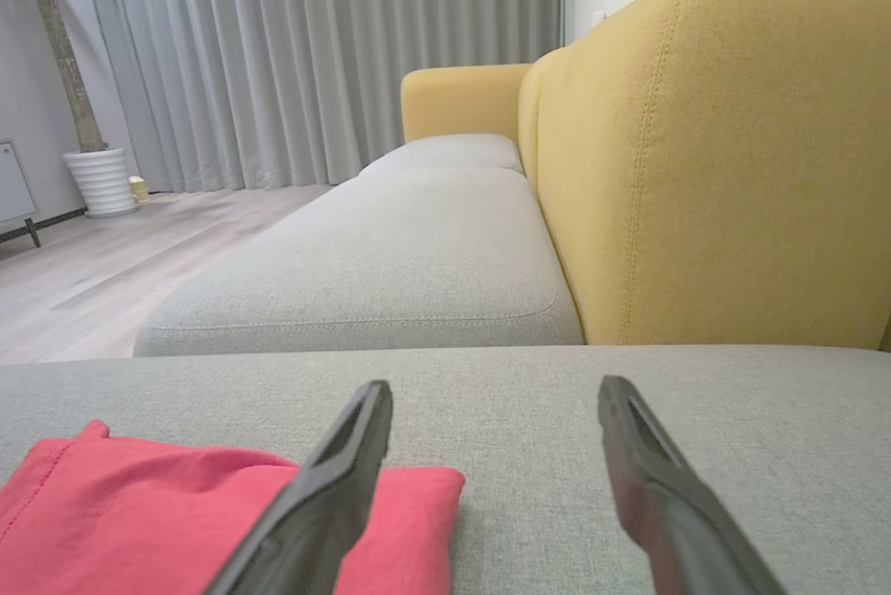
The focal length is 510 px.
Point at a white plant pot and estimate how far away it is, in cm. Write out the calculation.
Pixel: (100, 179)
Endpoints: (78, 188), (127, 176)
Size in pixels = √((127 - 78)² + (188 - 176)²) = 50 px
Real size ≈ 27.7 cm
Distance from the camera = focal length · real size / size in pixels = 510 · 27.7 / 50 = 282.5 cm
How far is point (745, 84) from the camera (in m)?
0.429
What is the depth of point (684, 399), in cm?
33.9
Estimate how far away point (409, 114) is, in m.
2.708
